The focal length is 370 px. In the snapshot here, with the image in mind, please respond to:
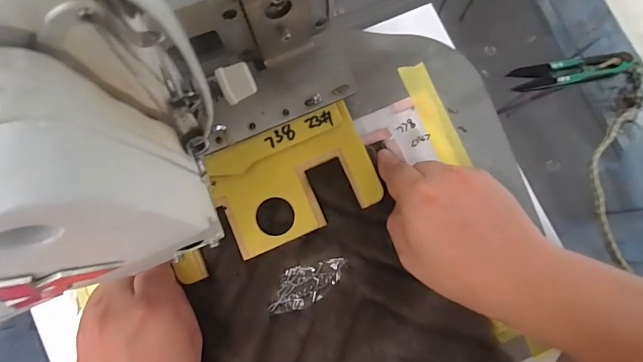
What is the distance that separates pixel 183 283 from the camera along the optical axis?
11.94 inches

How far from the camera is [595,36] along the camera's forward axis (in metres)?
0.35

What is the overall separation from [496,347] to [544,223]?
0.370 ft

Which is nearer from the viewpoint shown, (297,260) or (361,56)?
(297,260)

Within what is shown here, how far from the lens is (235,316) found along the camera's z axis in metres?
0.30

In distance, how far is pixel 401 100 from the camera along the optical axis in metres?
0.34

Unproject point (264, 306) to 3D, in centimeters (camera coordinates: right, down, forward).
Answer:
(-4.6, 10.2, 30.5)

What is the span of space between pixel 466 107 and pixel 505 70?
0.05 meters

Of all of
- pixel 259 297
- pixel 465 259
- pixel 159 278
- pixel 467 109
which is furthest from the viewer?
pixel 467 109

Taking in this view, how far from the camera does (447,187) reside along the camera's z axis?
0.24 meters

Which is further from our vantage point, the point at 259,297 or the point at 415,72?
the point at 415,72

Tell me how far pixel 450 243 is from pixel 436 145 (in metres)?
0.12

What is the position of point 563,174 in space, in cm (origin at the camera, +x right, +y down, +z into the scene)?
(21.3, -0.6, 32.8)

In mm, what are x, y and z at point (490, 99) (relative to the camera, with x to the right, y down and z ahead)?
(155, -75, 342)

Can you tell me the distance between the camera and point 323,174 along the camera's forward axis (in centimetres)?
31.9

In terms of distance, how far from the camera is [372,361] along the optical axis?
291 millimetres

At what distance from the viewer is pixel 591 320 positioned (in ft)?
0.76

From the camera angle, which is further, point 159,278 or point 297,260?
point 297,260

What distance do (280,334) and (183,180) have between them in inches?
7.80

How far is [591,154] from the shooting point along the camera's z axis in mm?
333

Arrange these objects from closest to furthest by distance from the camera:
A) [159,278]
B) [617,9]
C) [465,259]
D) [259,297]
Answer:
1. [465,259]
2. [159,278]
3. [259,297]
4. [617,9]

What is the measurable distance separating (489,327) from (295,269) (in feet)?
0.53

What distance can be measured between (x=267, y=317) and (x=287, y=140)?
14.6 cm
